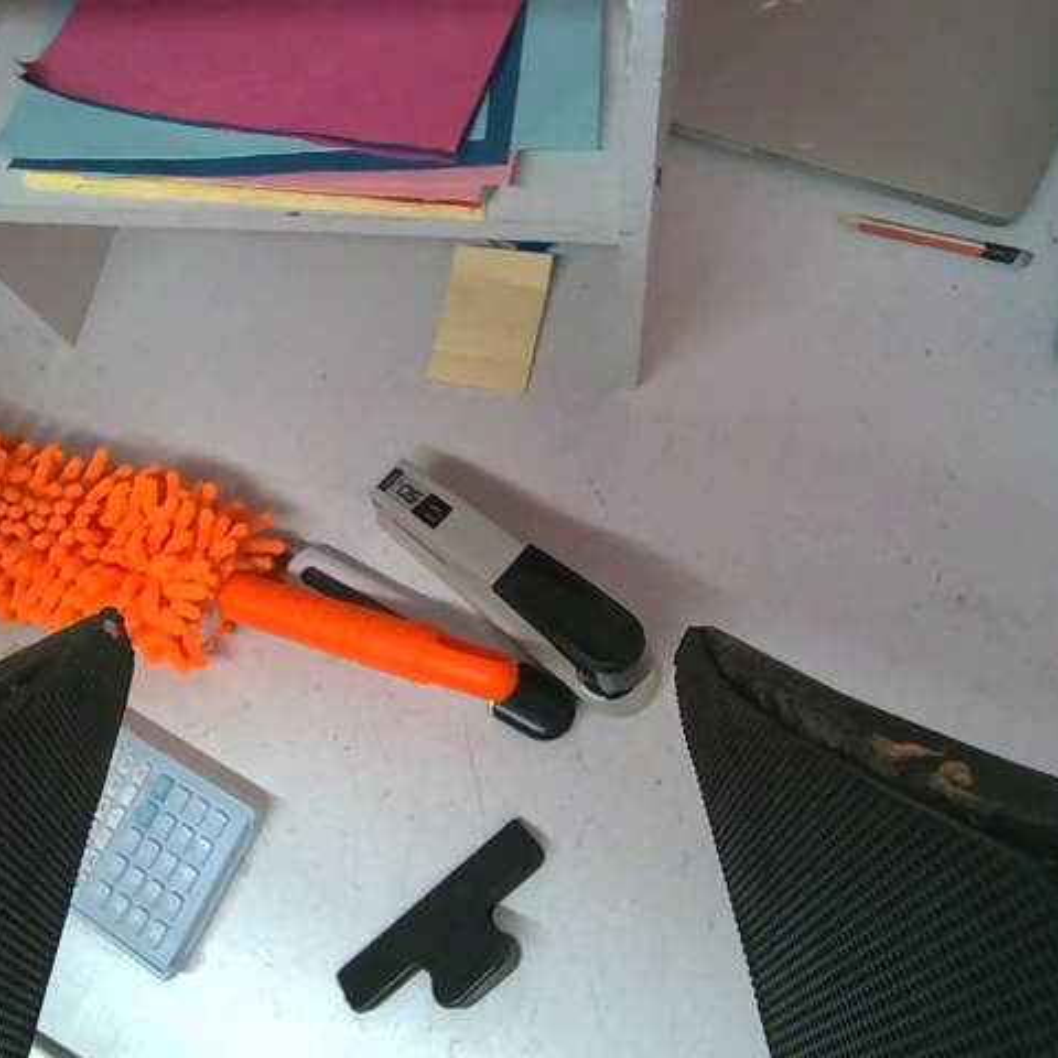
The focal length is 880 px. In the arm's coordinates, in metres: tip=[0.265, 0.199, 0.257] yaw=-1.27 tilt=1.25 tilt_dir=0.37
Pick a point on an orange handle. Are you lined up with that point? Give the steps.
Orange handle: pixel (393, 644)
Where the gripper would land if lowered straight down: (533, 781)
Gap right in the image ≈ -0.053 m
Gap up in the image ≈ 0.053 m
Image right, in the arm's axes = (cos(yaw), sin(yaw)) = (cos(-1.27), sin(-1.27)) = (0.296, -0.955)
Image up, in the arm's axes = (-sin(yaw), cos(yaw)) = (0.955, 0.296)
Move = gap right · image right + gap up · image up = -0.053 · (0.296, -0.955) + 0.053 · (0.955, 0.296) = (0.035, 0.066) m
Goal = tip + move = (0.265, 0.199) + (0.035, 0.066) = (0.300, 0.265) m
Length of the move = √(0.035² + 0.066²) = 0.075 m
Lined up (within 0.02 m)? 0.075 ≥ 0.02, so no
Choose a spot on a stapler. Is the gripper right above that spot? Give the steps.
Stapler: pixel (558, 618)
Where the gripper would land if lowered straight down: (533, 781)
Gap right in the image ≈ 0.017 m
Gap up in the image ≈ 0.056 m
Image right, in the arm's axes = (cos(yaw), sin(yaw)) = (cos(-1.27), sin(-1.27)) = (0.296, -0.955)
Image up, in the arm's axes = (-sin(yaw), cos(yaw)) = (0.955, 0.296)
Move = gap right · image right + gap up · image up = 0.017 · (0.296, -0.955) + 0.056 · (0.955, 0.296) = (0.059, 0.000) m
Goal = tip + move = (0.265, 0.199) + (0.059, 0.000) = (0.324, 0.199) m
Length of the move = √(0.059² + 0.000²) = 0.059 m
Lined up (within 0.02 m)? 0.059 ≥ 0.02, so no
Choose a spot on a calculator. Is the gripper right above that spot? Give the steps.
Calculator: pixel (177, 816)
Where the gripper would land if lowered straight down: (533, 781)
Gap right in the image ≈ -0.157 m
Gap up in the image ≈ -0.015 m
Image right, in the arm's axes = (cos(yaw), sin(yaw)) = (cos(-1.27), sin(-1.27)) = (0.296, -0.955)
Image up, in the arm's axes = (-sin(yaw), cos(yaw)) = (0.955, 0.296)
Move = gap right · image right + gap up · image up = -0.157 · (0.296, -0.955) + (-0.015) · (0.955, 0.296) = (-0.061, 0.145) m
Goal = tip + move = (0.265, 0.199) + (-0.061, 0.145) = (0.204, 0.344) m
Length of the move = √((-0.061)² + 0.145²) = 0.157 m
Lined up (within 0.02 m)? 0.157 ≥ 0.02, so no
